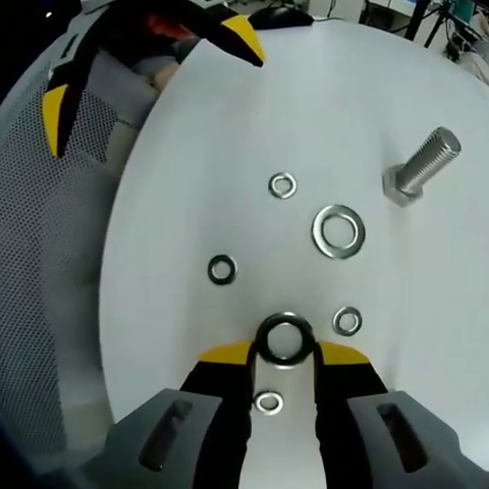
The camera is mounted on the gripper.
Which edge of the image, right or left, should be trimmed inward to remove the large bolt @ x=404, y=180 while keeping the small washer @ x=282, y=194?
right

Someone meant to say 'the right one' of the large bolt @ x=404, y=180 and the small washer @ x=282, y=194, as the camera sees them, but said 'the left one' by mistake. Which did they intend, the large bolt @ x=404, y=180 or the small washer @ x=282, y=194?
the large bolt

